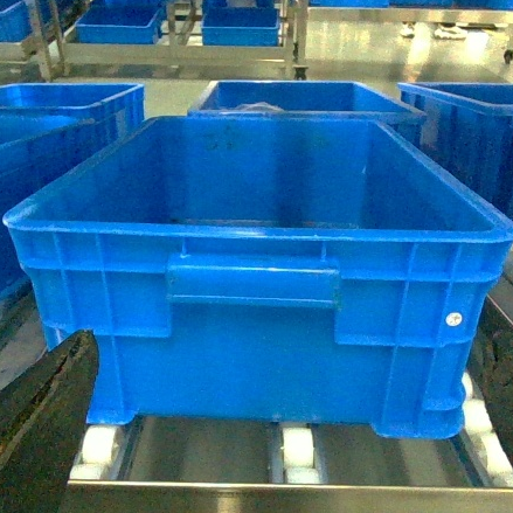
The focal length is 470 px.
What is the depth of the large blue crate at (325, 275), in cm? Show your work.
Physical span ≈ 29.2 cm
Edges: (21, 261), (493, 283)
Span in the image = √((493 − 21)² + (283 − 261)²) = 473 px
Distance = focal length × physical span / span in the image = 470 × 29.2 / 473 = 29.0 cm
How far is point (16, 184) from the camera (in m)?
0.490
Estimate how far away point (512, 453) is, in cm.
8.9
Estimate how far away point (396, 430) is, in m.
0.328
